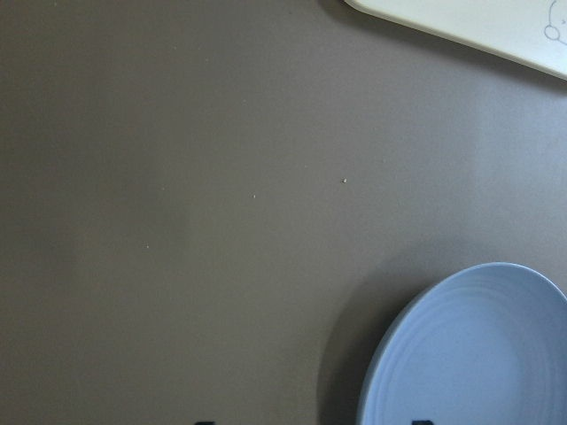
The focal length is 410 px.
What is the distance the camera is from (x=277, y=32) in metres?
0.269

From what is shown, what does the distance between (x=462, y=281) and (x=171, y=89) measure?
238mm

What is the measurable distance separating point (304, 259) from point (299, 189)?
48 mm

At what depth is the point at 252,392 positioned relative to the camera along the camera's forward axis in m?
0.265

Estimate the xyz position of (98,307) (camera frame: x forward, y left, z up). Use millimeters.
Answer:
(231, 104, -52)

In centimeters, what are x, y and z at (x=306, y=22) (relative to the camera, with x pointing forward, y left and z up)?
(27.6, -1.5, 12.9)

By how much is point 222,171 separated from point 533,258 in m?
0.281

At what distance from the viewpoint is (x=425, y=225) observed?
1.030ft

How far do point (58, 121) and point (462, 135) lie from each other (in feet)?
0.930

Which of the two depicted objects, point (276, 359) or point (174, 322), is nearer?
point (174, 322)

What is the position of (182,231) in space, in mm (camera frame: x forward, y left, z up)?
(248, 61, -10)

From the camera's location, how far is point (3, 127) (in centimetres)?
21.3

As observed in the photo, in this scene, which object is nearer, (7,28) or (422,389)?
(7,28)

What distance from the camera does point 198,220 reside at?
251mm

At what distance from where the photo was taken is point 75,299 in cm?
22.7

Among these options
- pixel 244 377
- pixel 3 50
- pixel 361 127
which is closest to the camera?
pixel 3 50

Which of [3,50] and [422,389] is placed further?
[422,389]

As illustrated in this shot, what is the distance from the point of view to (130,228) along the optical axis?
0.778 feet

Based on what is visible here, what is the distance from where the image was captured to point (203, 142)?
252 mm

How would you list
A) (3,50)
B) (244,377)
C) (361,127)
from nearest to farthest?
(3,50) < (244,377) < (361,127)

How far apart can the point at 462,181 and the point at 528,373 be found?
17.4 centimetres

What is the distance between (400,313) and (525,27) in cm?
26.2

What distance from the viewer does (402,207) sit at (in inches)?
12.05
